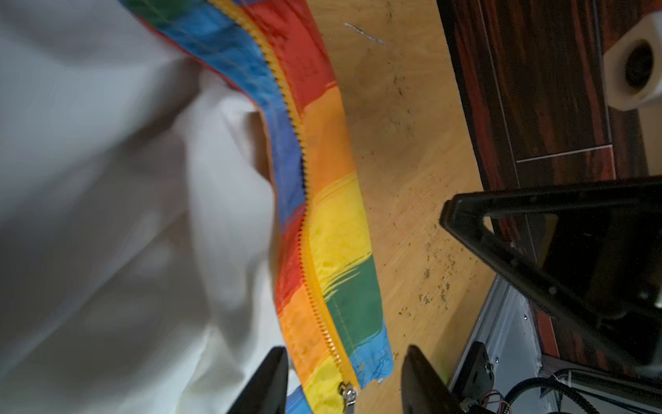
What's the range from the camera to the spot at <437, 58>?
(A) 177 mm
(B) 338 mm
(C) 92 mm
(D) 647 mm
=> (B)
Distance from the spot at <437, 58> to the spot at <416, 277>?
(A) 150 mm
(B) 261 mm
(C) 86 mm
(D) 50 mm
=> (B)
How far away from the viewer does the spot at <116, 397> sit?
(A) 91 mm
(B) 128 mm
(C) 45 mm
(D) 64 mm
=> (A)
I'm wondering how far the spot at <116, 397> is from the spot at <460, 41>.
(A) 275 mm
(B) 151 mm
(C) 916 mm
(D) 502 mm
=> (D)
